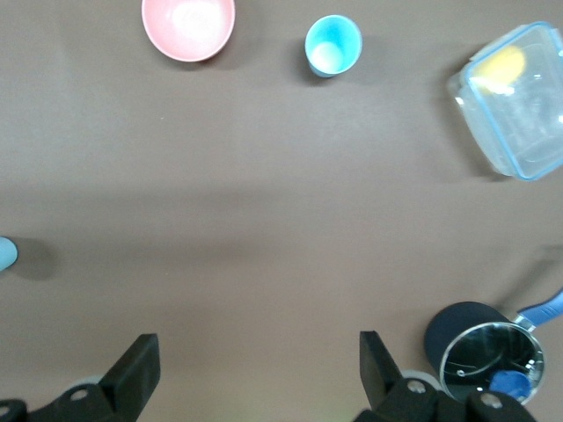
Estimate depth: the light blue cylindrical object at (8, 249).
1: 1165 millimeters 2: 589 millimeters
2
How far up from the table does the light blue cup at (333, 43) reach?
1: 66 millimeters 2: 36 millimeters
1
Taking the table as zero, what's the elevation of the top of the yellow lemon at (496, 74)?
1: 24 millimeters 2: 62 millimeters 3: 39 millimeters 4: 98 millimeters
2
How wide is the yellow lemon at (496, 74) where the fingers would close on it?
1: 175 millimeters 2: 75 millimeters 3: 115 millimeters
2
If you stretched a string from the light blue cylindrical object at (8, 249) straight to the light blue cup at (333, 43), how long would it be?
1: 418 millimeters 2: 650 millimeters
2
